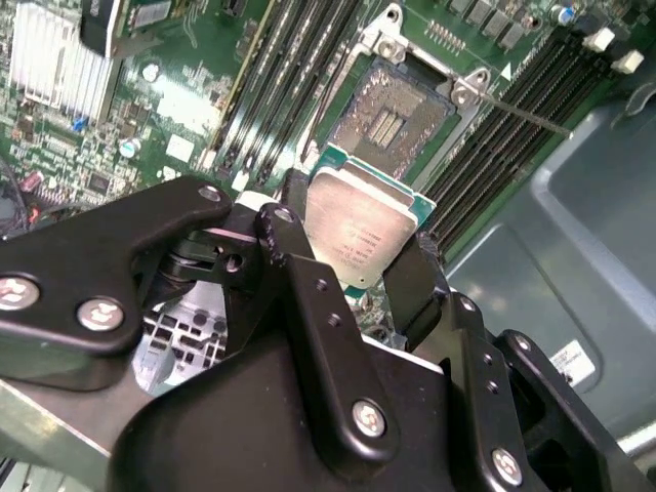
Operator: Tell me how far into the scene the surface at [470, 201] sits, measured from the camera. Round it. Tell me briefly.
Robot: Close to 25 cm.
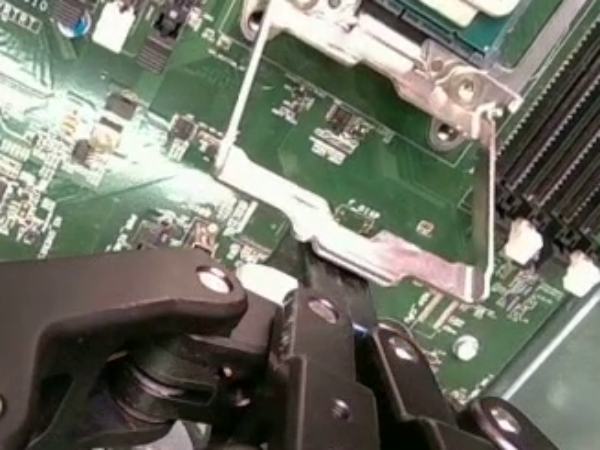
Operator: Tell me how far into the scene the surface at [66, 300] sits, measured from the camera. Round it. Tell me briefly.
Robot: Close to 9 cm.
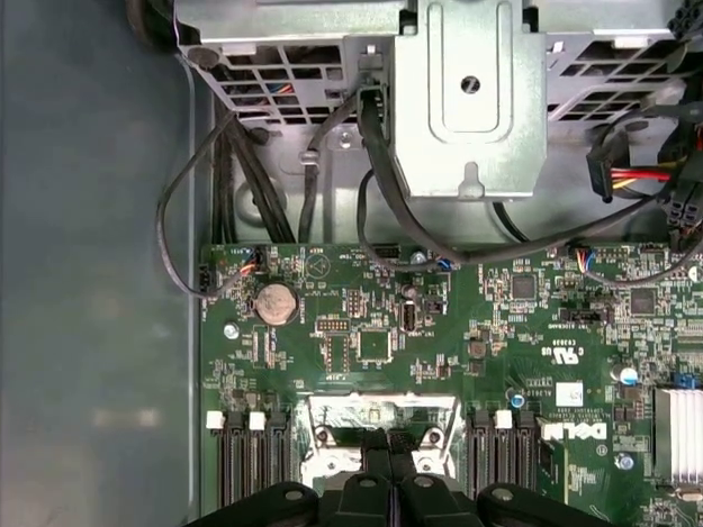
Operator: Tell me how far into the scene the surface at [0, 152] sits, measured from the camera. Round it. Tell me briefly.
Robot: Close to 11 cm.
